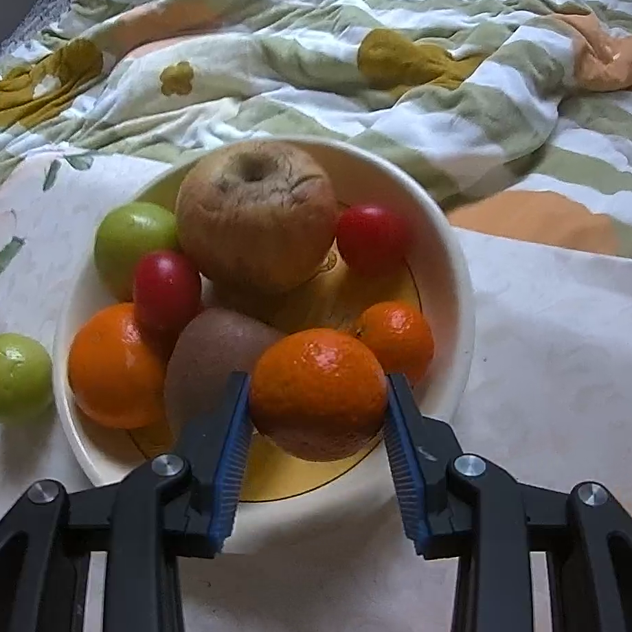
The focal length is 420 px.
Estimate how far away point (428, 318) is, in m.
0.174
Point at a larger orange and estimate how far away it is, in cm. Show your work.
Location: (319, 385)
Opposite edges: (250, 394), (386, 394)
Size in pixels = 386 − 250 = 136 px
Actual size ≈ 3.4 cm
Distance = focal length × actual size / size in pixels = 420 × 3.4 / 136 = 10.5 cm
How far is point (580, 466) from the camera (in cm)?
14.5
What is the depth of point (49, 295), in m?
0.251
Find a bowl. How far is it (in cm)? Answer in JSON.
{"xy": [288, 496], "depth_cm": 16.0}
